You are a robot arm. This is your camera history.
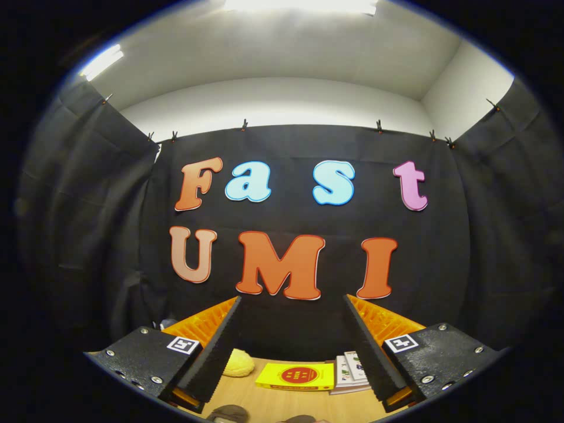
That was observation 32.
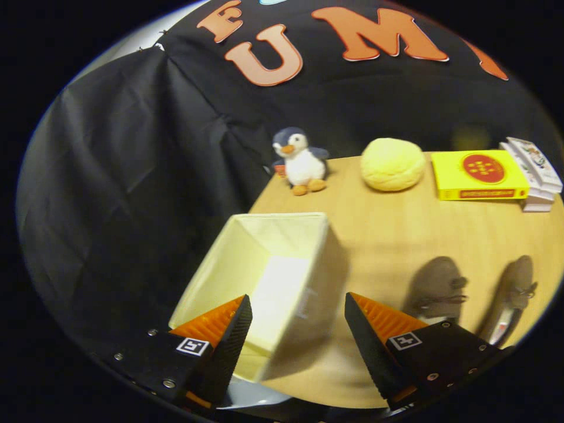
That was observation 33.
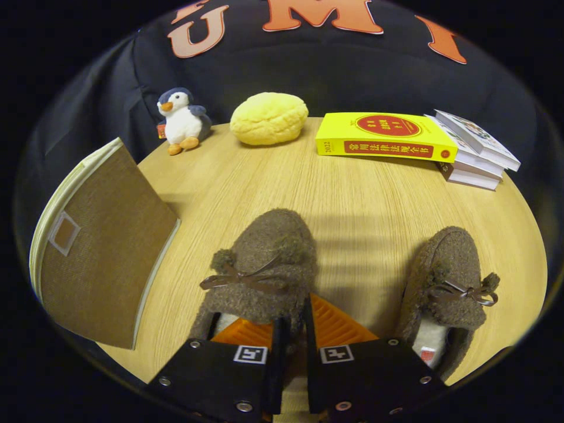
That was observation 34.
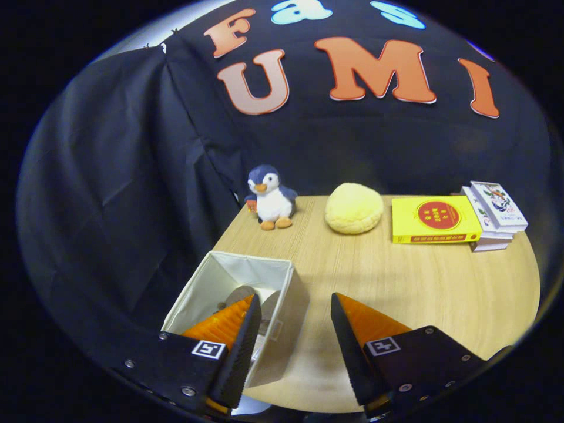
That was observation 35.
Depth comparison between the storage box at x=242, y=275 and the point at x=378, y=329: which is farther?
For the storage box at x=242, y=275 versus the point at x=378, y=329, the deeper object is the storage box at x=242, y=275.

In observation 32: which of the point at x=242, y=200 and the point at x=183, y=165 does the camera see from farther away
Between the point at x=242, y=200 and the point at x=183, y=165, the greater distance from the camera belongs to the point at x=183, y=165.

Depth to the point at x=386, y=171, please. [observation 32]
From the lens, the point at x=386, y=171 is about 85.4 cm away.

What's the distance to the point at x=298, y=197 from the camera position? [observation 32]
The z-distance from the camera to the point at x=298, y=197 is 88.6 cm.

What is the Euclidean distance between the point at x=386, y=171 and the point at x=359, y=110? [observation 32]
Taking depth into account, the point at x=386, y=171 and the point at x=359, y=110 are 128.8 cm apart.

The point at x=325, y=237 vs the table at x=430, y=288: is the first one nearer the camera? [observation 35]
No.

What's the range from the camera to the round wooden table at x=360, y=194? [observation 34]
The image puts the round wooden table at x=360, y=194 at a depth of 26.0 cm.

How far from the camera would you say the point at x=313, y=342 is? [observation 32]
The range from the camera to the point at x=313, y=342 is 64.9 cm.

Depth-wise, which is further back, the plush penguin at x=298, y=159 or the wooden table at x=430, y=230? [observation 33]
Of the plush penguin at x=298, y=159 and the wooden table at x=430, y=230, the one with the larger depth is the plush penguin.

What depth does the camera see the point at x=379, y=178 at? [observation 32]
The distance between the camera and the point at x=379, y=178 comes out to 84.8 cm.

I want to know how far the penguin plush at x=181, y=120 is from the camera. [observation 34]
Measured from the camera, the penguin plush at x=181, y=120 is 42.2 cm away.

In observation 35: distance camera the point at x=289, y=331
The z-distance from the camera to the point at x=289, y=331 is 27.4 cm.

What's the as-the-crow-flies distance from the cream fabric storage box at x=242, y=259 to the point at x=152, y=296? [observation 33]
The Euclidean distance from the cream fabric storage box at x=242, y=259 to the point at x=152, y=296 measures 57.4 cm.

